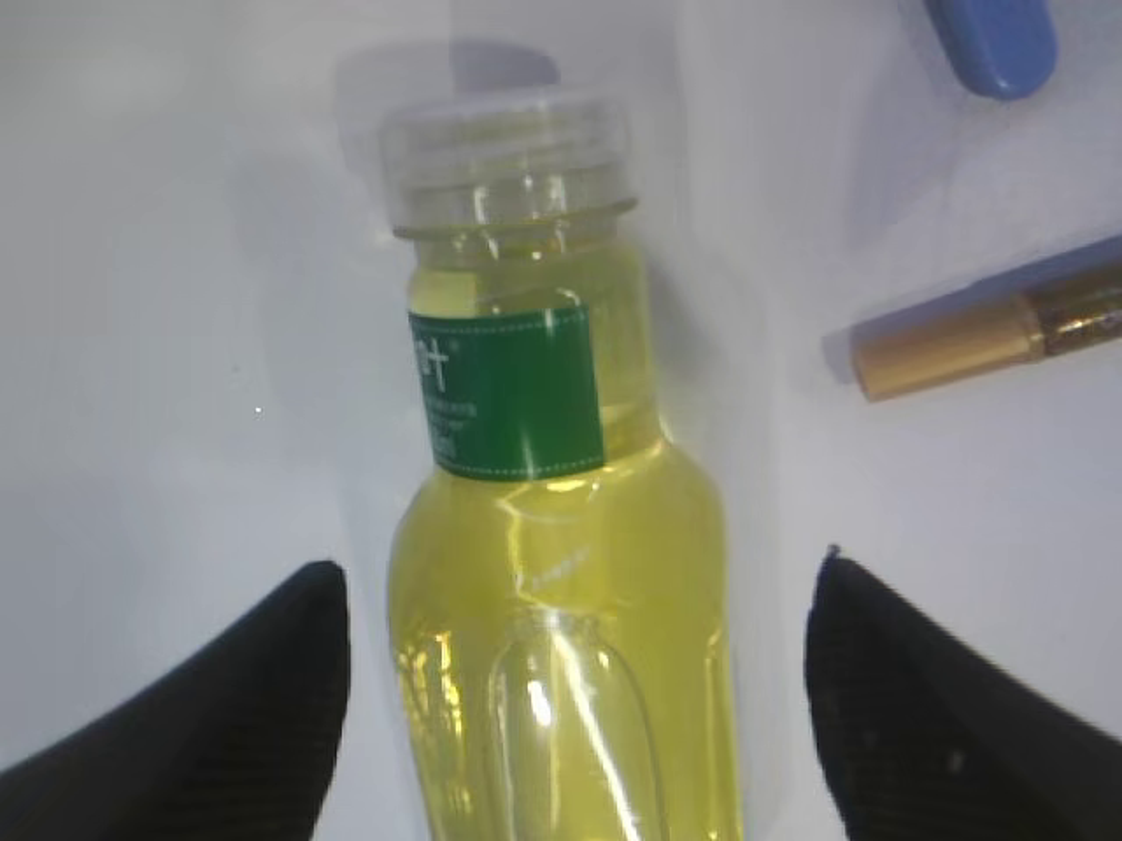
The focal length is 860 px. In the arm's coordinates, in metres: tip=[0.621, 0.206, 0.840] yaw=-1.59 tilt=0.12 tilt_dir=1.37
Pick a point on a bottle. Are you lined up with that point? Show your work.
Bottle: pixel (553, 580)
Where the gripper would land: (588, 566)
Gap right in the picture ≈ -0.005 m
Gap up in the picture ≈ -0.002 m
Picture right, in the arm's axes = (cos(yaw), sin(yaw)) = (cos(-1.59), sin(-1.59)) = (-0.019, -1.000)
Picture up, in the arm's axes = (-sin(yaw), cos(yaw)) = (1.000, -0.019)
Move = gap right · picture right + gap up · picture up = -0.005 · (-0.019, -1.000) + (-0.002) · (1.000, -0.019) = (-0.002, 0.005) m
New position = tip + move = (0.621, 0.206) + (-0.002, 0.005) = (0.619, 0.211) m
Distance to move = √((-0.002)² + 0.005²) = 0.005 m
Lined up (within 0.02 m)? 0.005 < 0.02, so yes
